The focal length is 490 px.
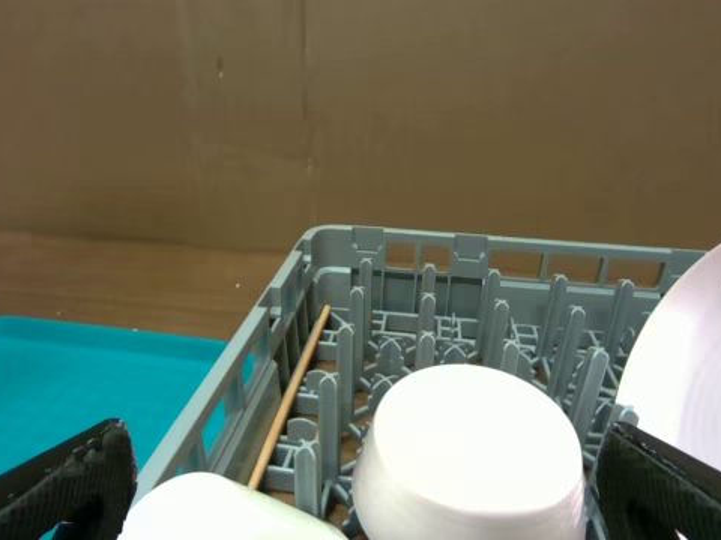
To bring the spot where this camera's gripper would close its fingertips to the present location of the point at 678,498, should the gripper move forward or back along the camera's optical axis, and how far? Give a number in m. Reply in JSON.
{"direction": "back", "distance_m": 0.024}

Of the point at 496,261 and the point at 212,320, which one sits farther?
the point at 212,320

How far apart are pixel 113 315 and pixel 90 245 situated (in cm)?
22.0

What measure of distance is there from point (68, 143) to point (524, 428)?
65.8 cm

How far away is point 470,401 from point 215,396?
0.420ft

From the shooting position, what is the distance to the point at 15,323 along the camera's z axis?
1.477 feet

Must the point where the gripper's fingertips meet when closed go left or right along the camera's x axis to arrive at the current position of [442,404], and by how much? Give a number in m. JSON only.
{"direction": "right", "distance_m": 0.041}

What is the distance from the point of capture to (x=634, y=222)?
56.5 centimetres

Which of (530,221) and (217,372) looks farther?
(530,221)

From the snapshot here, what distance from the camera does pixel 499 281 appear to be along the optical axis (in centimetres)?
44.0

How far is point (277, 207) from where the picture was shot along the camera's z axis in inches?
24.71

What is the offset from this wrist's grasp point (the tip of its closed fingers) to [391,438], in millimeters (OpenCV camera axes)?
(14, 43, 130)

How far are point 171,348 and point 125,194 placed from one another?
1.048ft

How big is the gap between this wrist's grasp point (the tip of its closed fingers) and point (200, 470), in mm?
169

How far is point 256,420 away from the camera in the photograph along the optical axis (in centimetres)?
30.2

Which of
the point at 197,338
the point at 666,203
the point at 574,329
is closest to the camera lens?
the point at 574,329

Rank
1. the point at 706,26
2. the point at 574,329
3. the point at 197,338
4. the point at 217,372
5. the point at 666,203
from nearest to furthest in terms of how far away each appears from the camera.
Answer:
the point at 217,372 → the point at 574,329 → the point at 197,338 → the point at 706,26 → the point at 666,203

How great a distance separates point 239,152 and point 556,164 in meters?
0.38

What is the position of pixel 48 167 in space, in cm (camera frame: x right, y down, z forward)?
(-42.0, -13.9, 65.4)

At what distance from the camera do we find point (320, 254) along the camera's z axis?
1.482 ft

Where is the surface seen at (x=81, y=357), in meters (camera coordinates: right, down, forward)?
(-0.243, 0.077, 0.425)

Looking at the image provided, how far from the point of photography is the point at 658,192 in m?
0.55

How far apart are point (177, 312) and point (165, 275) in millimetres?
96

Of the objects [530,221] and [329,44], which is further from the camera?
[530,221]

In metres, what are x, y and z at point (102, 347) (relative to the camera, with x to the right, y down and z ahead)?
(-0.231, 0.069, 0.436)

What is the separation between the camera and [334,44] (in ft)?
1.75

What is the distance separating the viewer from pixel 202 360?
422 millimetres
